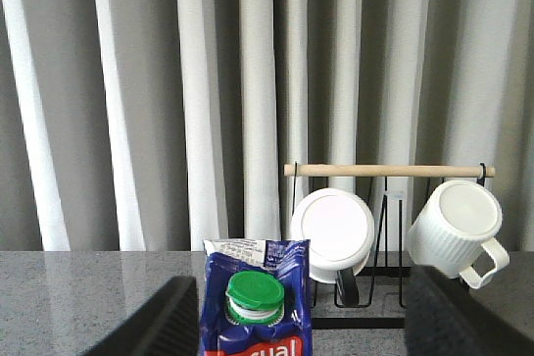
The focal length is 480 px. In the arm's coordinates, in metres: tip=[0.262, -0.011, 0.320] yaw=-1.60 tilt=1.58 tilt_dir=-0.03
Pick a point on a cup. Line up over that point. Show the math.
Cup: pixel (456, 227)
Where the gripper would land: below the picture
Gap right in the picture ~ 0.157 m
Gap up in the picture ~ 0.345 m
Picture right, in the arm's axes = (cos(yaw), sin(yaw)) = (cos(-1.60), sin(-1.60)) = (-0.029, -1.000)
Picture up, in the arm's axes = (-sin(yaw), cos(yaw)) = (1.000, -0.029)
Move = gap right * picture right + gap up * picture up = 0.157 * (-0.029, -1.000) + 0.345 * (1.000, -0.029) = (0.340, -0.167) m
New position = tip + move = (0.262, -0.011) + (0.340, -0.167) = (0.602, -0.178) m
Distance to move = sqrt(0.340**2 + (-0.167)**2) = 0.379 m
Already lined up (within 0.02 m)? 0.379 >= 0.02, so no
